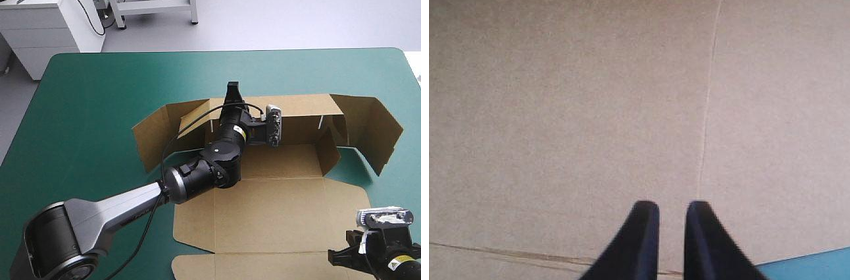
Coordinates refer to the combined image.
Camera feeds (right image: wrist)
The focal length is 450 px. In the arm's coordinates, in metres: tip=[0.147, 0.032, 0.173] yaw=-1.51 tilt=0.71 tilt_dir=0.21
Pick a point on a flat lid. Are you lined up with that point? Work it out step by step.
Flat lid: at (539, 72)
Going straight down, the gripper lands at: (692, 252)
Gap right in the image ≈ -0.084 m
Gap up in the image ≈ 0.092 m
Image right, in the arm's axes = (cos(yaw), sin(yaw)) = (cos(-1.51), sin(-1.51)) = (0.061, -0.998)
Image up, in the arm's axes = (-sin(yaw), cos(yaw)) = (0.998, 0.061)
Move = gap right * image right + gap up * image up = -0.084 * (0.061, -0.998) + 0.092 * (0.998, 0.061) = (0.087, 0.089) m
New position = tip + move = (0.147, 0.032) + (0.087, 0.089) = (0.234, 0.121) m
Distance to move = sqrt(0.087^2 + 0.089^2) = 0.124 m
Lined up (within 0.02 m)? 0.124 >= 0.02, so no
